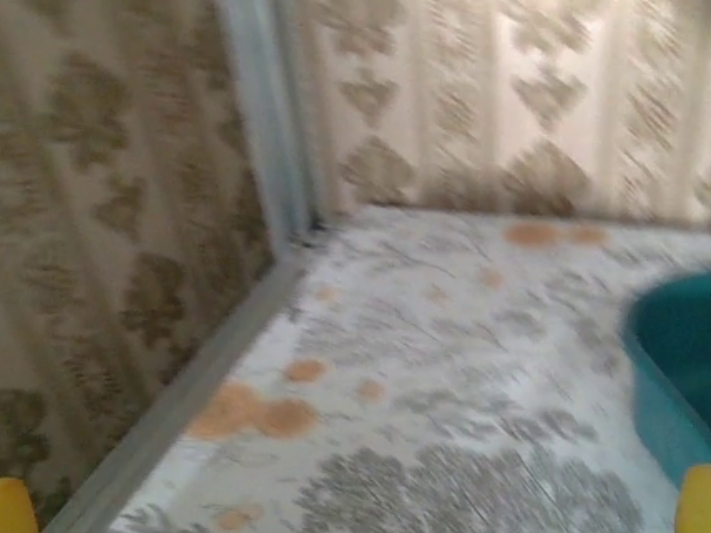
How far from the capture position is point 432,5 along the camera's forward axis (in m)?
0.473

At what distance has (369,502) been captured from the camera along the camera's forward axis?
309 millimetres

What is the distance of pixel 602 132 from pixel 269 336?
28.2 cm

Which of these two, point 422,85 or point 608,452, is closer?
point 608,452

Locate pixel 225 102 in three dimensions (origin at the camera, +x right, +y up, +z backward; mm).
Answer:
(-102, 129, -505)

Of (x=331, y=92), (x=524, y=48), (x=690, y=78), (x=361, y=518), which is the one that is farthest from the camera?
(x=331, y=92)

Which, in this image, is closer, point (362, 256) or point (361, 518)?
point (361, 518)

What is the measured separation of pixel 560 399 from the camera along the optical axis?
350 millimetres

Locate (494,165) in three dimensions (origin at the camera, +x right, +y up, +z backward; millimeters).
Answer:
(111, 81, -522)

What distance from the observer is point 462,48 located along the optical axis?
18.99 inches

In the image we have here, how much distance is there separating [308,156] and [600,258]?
0.847ft

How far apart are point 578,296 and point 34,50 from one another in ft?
1.163

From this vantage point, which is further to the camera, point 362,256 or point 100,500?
point 362,256

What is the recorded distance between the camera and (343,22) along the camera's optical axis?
1.658ft

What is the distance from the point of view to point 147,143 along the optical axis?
42.9 centimetres

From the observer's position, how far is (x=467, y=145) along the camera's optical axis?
1.710ft

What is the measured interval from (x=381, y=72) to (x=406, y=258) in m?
0.152

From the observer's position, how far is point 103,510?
333mm

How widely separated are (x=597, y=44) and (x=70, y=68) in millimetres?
341

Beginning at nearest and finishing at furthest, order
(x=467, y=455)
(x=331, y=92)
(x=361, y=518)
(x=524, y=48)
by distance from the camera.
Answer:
(x=361, y=518)
(x=467, y=455)
(x=524, y=48)
(x=331, y=92)

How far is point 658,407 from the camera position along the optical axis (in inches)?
10.67

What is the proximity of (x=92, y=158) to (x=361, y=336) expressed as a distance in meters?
0.198

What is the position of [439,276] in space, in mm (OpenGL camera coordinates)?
(59, -7, -463)
